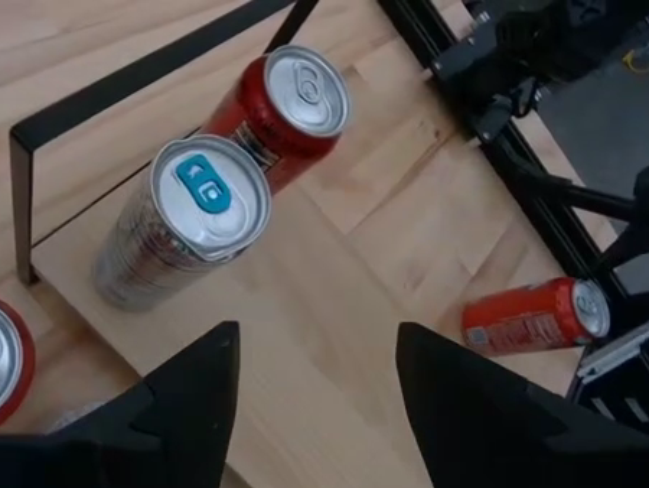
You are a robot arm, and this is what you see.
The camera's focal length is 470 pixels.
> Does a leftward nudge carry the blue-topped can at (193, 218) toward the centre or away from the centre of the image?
away from the centre
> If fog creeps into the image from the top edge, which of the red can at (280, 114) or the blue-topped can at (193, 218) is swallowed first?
the red can
